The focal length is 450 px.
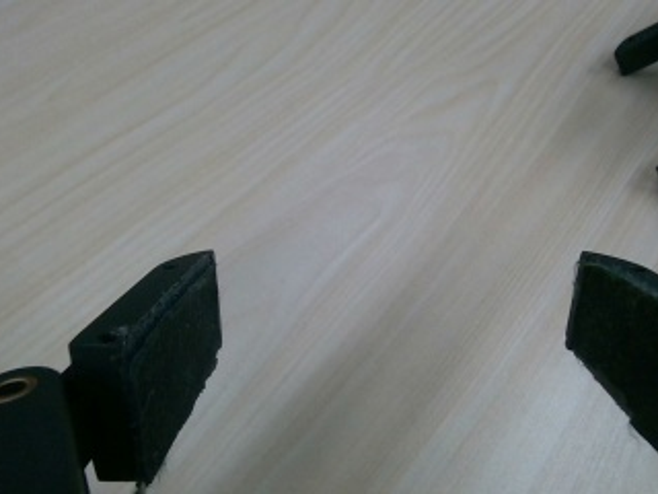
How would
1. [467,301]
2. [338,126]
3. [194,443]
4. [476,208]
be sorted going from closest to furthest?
[194,443] → [467,301] → [476,208] → [338,126]

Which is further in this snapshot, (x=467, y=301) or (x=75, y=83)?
(x=75, y=83)

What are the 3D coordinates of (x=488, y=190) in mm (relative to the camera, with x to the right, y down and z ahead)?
(87, -31, 238)

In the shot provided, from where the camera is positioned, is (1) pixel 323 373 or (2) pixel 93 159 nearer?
(1) pixel 323 373

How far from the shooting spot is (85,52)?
28.5cm

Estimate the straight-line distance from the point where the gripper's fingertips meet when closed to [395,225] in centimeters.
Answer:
11.6

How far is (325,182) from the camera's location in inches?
9.40

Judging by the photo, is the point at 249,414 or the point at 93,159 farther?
the point at 93,159

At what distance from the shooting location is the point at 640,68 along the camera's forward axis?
28.5cm

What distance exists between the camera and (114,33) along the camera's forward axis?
29.4 centimetres

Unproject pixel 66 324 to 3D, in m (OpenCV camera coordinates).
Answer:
(-0.114, 0.034, 0.202)

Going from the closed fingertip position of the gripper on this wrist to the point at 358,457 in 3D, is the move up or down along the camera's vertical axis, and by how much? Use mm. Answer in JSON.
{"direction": "down", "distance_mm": 76}

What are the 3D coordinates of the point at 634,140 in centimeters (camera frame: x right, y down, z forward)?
(18.4, -6.4, 25.6)

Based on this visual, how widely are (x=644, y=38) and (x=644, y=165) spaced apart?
8.3 cm

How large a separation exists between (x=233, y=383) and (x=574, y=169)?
21.4 cm

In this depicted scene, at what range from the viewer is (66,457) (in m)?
0.051

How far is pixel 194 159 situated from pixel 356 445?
0.545 ft

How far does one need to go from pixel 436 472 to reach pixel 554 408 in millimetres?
58

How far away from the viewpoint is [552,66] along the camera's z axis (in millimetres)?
286

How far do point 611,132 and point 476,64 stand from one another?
0.309 ft

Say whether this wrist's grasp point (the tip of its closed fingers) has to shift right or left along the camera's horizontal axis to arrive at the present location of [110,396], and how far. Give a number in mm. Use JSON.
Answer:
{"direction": "left", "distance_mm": 48}

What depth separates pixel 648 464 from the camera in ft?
0.570

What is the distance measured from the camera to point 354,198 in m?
0.234

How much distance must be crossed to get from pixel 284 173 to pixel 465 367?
133 millimetres

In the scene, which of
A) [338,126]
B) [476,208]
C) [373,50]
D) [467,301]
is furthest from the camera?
[373,50]

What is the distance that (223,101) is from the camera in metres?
0.266

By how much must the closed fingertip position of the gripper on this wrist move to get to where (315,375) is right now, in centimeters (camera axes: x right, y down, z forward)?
(-2.2, 4.7, 7.8)
